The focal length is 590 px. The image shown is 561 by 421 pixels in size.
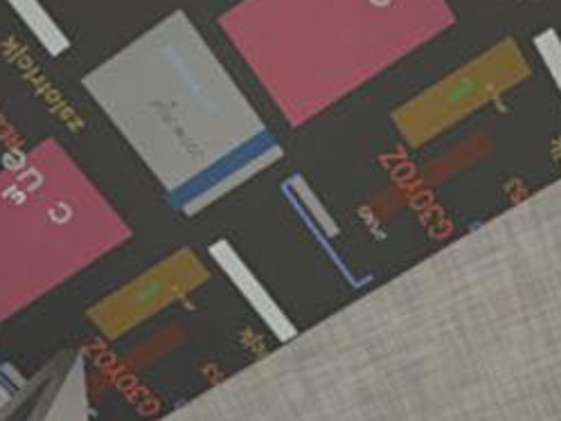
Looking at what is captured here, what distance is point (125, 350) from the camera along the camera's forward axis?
19.2 centimetres

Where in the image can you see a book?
(237, 25)

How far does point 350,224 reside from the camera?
177 mm

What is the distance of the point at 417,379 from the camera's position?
21.4cm

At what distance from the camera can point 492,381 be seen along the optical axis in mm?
216

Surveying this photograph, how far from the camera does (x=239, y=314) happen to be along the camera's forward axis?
188 mm

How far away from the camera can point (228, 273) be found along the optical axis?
18.3 centimetres
